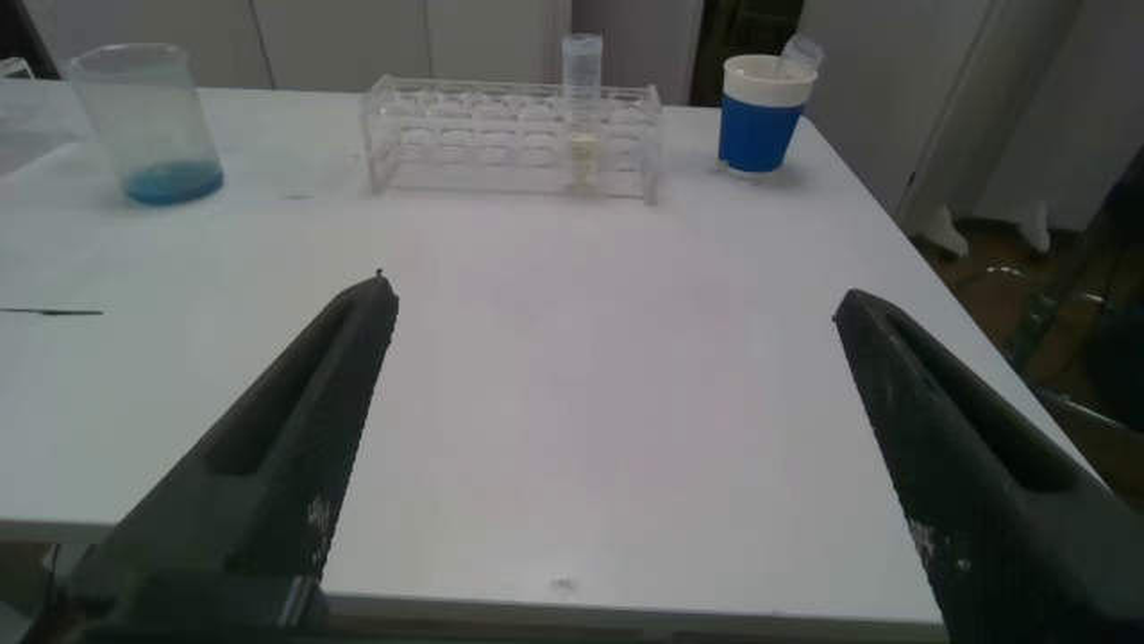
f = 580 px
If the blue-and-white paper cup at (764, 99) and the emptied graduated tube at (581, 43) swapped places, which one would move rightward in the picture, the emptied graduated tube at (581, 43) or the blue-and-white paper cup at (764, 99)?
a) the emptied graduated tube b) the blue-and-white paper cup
a) the emptied graduated tube

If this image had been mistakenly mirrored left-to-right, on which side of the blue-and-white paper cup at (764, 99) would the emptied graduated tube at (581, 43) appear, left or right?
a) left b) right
b) right

